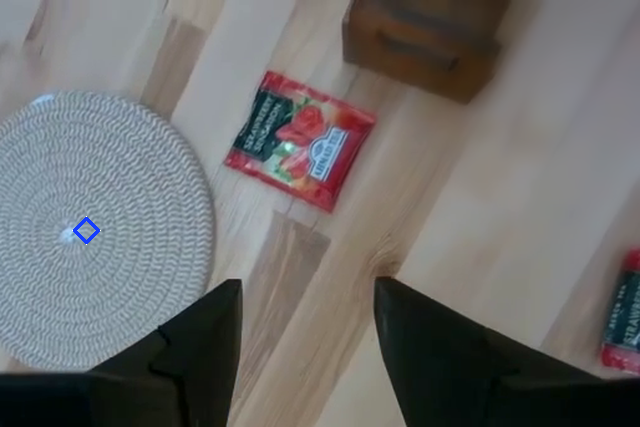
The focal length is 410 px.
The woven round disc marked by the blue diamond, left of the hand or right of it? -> left
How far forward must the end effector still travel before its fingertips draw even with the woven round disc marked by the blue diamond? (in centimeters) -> 15.7
